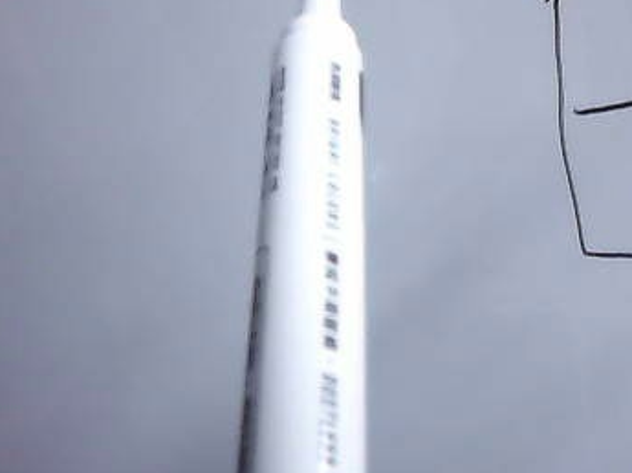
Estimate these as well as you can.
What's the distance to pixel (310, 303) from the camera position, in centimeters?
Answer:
10.7
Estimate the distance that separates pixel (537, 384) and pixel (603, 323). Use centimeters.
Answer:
5.8
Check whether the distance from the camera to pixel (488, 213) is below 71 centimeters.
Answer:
yes
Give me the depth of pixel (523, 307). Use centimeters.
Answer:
43.2
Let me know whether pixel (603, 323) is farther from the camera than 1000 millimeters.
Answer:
no
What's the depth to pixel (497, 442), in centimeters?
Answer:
48.3
